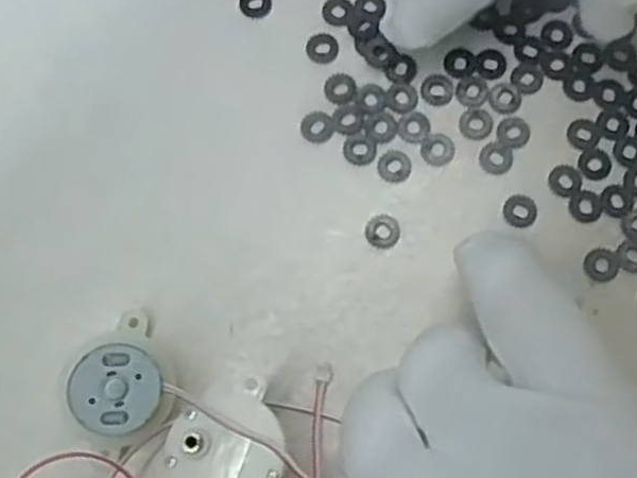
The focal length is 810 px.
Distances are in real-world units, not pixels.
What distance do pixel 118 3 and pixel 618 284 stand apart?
188 millimetres

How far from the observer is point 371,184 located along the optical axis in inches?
10.19

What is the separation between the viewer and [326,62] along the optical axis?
268mm

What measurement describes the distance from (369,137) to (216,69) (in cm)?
5.7

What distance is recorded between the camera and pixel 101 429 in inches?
8.73

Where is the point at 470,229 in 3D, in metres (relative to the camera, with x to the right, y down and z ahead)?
(0.048, -0.003, 0.254)

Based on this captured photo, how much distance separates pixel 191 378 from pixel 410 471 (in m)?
0.083

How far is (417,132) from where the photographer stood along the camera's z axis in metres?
0.261

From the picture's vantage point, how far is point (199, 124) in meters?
0.268

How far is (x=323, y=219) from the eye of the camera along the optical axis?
259 millimetres

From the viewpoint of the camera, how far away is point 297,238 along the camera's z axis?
0.258 m

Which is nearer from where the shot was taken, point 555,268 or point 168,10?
point 555,268

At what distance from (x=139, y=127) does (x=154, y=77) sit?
0.71 inches

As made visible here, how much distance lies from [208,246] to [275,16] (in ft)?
0.267

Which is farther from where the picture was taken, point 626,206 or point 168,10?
point 168,10

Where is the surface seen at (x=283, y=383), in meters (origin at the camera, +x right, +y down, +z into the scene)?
(-0.010, 0.044, 0.247)

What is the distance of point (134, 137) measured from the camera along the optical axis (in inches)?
10.58

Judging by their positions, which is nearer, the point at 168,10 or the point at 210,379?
the point at 210,379

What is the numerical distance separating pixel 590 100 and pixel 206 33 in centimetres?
13.0

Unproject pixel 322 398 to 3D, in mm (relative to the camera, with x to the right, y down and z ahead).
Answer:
(1, 48, 243)

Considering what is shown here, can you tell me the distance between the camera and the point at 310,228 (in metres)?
0.259
